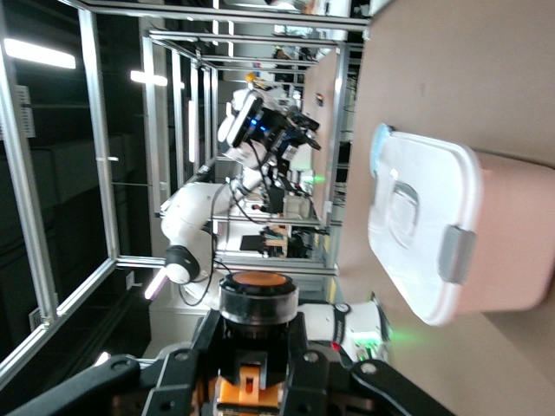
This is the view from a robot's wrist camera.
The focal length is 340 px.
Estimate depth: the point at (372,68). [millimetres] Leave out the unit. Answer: 1268
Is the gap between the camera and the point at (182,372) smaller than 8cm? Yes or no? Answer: No
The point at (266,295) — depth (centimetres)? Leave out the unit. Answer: 14
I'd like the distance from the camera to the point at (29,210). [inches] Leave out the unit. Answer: 42
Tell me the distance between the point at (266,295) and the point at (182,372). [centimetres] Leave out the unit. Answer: 4
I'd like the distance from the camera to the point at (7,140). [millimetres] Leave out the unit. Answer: 1000
